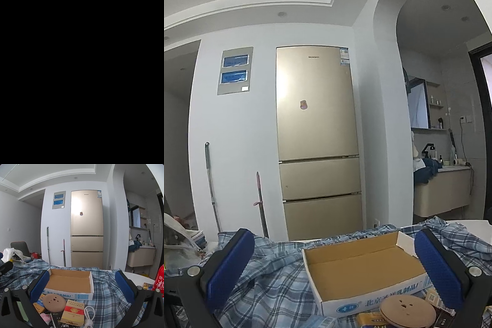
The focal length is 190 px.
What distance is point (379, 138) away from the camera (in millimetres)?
1513

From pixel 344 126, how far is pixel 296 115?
1.051 feet

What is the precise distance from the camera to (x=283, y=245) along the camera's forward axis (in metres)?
0.465

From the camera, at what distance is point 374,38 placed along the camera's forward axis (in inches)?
53.93

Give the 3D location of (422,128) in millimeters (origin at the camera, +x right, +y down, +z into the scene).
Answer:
(1044, -412, 1927)

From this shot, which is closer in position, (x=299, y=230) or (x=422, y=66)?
(x=299, y=230)

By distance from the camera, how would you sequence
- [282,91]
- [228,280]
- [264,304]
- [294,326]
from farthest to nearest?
[282,91]
[264,304]
[294,326]
[228,280]

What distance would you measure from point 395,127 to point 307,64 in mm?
797

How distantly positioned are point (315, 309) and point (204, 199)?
171.2 cm

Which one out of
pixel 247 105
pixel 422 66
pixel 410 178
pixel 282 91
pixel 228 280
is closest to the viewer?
pixel 228 280

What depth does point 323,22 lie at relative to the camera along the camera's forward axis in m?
1.695

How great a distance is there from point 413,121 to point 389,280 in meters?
2.160

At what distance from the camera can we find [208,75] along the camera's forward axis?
1491mm

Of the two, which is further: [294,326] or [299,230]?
[299,230]

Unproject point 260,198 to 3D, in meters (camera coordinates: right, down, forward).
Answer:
(-0.497, 0.250, 1.331)

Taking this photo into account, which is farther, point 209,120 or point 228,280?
point 209,120

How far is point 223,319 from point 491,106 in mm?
2385

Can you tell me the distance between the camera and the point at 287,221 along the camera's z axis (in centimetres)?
118.1

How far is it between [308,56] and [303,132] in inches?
21.69

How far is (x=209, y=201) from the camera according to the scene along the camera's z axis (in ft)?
4.993

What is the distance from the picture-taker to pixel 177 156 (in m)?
2.696

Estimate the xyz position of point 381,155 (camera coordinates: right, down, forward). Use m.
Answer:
(0.426, -0.074, 1.502)

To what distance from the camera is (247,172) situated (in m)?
1.597
